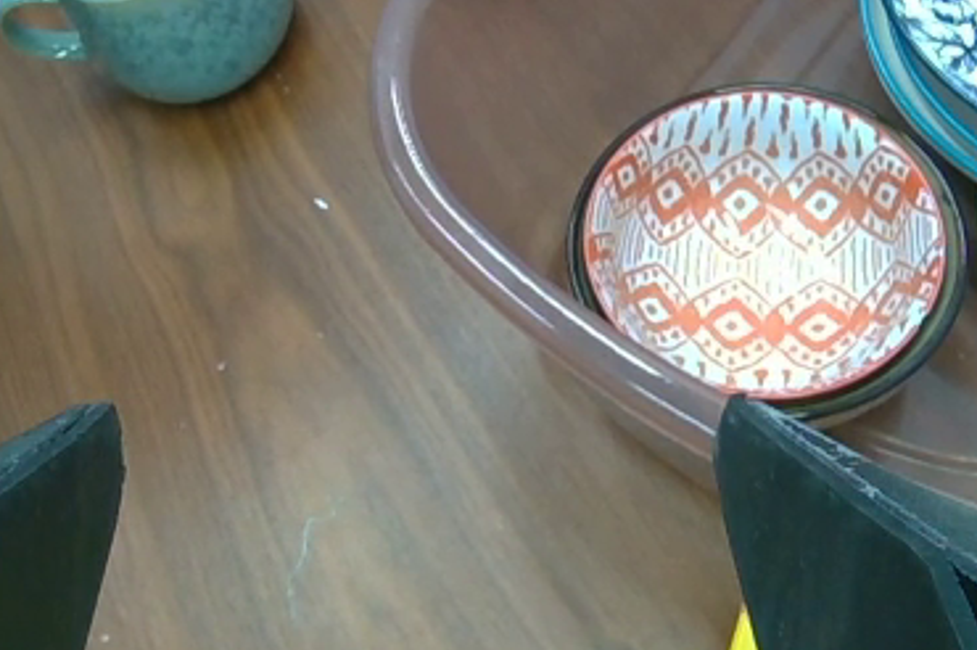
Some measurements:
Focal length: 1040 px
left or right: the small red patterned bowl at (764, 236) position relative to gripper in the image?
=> right
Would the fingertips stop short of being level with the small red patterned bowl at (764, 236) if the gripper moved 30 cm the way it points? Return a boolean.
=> false
